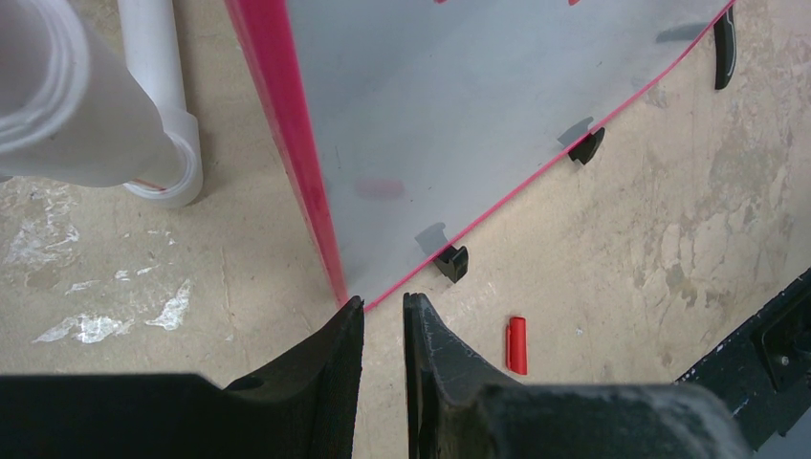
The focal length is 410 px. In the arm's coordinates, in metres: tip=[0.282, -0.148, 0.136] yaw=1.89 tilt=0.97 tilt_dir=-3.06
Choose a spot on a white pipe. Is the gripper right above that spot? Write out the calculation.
White pipe: pixel (82, 123)
Spot straight below the gripper: (333, 285)
Gap right in the image ≈ -0.089 m
Gap up in the image ≈ 0.047 m
Image right, in the arm's axes = (cos(yaw), sin(yaw)) = (cos(1.89), sin(1.89)) = (-0.314, 0.949)
Image up, in the arm's axes = (-sin(yaw), cos(yaw)) = (-0.949, -0.314)
Move = gap right × image right + gap up × image up = -0.089 × (-0.314, 0.949) + 0.047 × (-0.949, -0.314) = (-0.017, -0.099) m
Goal = tip + move = (0.282, -0.148) + (-0.017, -0.099) = (0.265, -0.247) m
Length of the move = √((-0.017)² + (-0.099)²) = 0.100 m
Lined up (within 0.02 m)? 0.100 ≥ 0.02, so no
